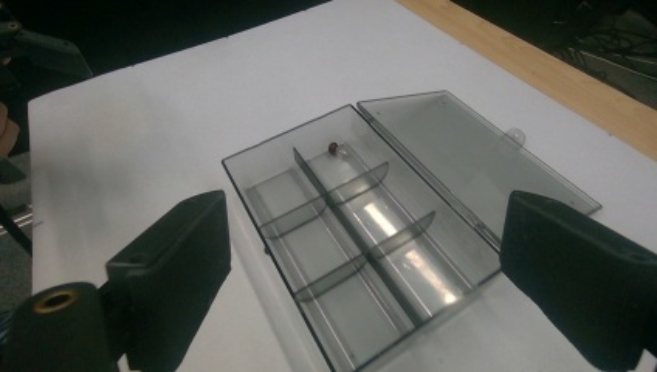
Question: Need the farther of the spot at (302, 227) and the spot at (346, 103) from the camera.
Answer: The spot at (346, 103).

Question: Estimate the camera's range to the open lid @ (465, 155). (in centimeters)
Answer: 31.6 cm.

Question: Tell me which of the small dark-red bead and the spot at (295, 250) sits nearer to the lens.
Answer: The spot at (295, 250).

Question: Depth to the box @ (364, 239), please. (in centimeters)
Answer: 26.3 cm.

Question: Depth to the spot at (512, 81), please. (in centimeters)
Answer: 37.9 cm.

